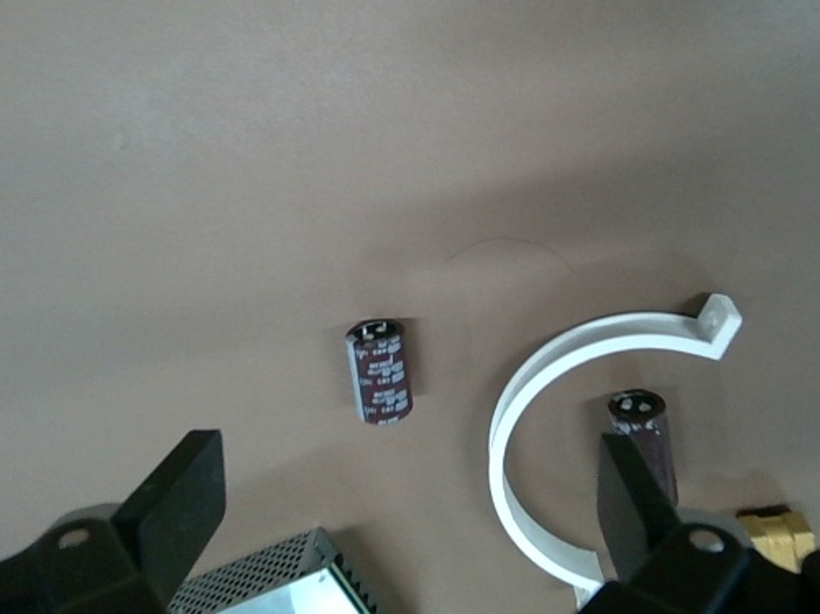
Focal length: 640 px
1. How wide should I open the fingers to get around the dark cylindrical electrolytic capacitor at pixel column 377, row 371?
2.7 cm
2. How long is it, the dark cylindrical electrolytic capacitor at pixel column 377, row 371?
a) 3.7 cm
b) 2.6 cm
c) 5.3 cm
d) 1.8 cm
c)
